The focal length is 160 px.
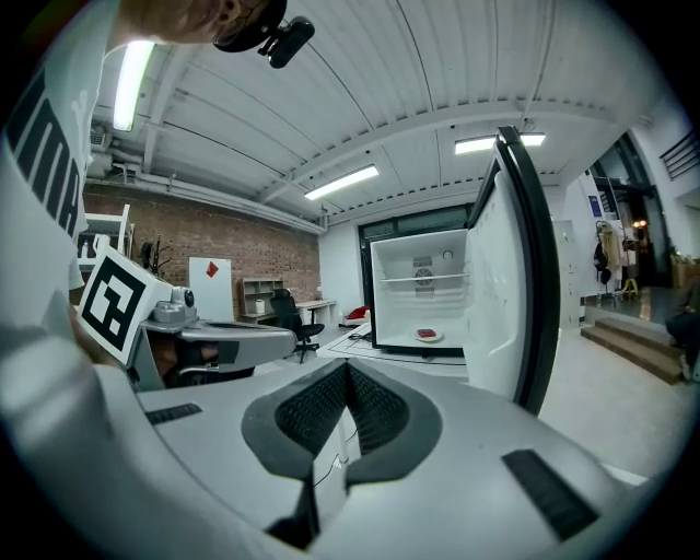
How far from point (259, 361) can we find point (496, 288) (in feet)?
1.401

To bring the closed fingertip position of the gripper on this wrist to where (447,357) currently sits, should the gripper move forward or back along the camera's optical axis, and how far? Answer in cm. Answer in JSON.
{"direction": "forward", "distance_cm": 41.7}

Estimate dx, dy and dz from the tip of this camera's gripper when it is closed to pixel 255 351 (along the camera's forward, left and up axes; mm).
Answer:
(18, 72, -13)

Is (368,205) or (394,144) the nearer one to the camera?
(394,144)

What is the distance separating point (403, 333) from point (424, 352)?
162mm

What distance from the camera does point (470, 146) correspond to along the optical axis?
4.328 ft

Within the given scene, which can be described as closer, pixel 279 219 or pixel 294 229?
pixel 279 219

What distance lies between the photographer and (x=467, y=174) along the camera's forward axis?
2.340 metres

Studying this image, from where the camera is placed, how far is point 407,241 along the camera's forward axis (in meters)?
0.616

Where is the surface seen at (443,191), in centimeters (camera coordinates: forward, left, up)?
(289.3, -196.9, 170.2)

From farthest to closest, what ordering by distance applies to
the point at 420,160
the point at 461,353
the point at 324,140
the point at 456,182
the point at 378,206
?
the point at 378,206
the point at 456,182
the point at 420,160
the point at 324,140
the point at 461,353

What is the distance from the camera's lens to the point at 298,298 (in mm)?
3606

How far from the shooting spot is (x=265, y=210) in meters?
2.624

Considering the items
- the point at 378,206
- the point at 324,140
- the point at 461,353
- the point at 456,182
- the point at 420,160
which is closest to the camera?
the point at 461,353

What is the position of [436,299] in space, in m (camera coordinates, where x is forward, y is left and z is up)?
(0.714, -0.420, -0.113)

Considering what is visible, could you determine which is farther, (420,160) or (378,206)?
(378,206)

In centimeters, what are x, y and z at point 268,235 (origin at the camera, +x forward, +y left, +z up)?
(306.1, 156.6, 78.3)

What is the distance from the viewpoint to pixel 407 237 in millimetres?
589

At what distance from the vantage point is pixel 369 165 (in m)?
1.877

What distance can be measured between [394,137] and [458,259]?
172.0 centimetres

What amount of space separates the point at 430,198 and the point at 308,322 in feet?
11.372

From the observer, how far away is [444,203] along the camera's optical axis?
305.0 centimetres

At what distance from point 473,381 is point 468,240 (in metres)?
0.442

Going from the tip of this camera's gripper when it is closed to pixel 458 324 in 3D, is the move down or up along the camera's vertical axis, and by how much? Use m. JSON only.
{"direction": "down", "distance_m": 0.174}

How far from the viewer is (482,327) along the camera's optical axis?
1.222ft

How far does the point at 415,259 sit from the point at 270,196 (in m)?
2.728

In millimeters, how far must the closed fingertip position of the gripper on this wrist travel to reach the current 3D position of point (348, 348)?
731
